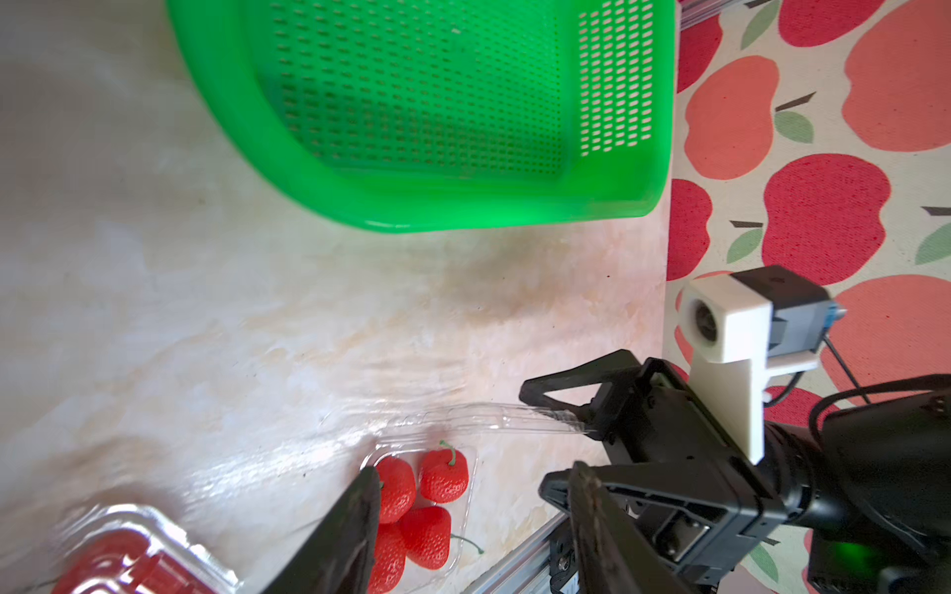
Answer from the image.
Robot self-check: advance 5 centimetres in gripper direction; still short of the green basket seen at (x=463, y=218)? Yes
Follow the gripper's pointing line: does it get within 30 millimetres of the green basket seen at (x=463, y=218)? No
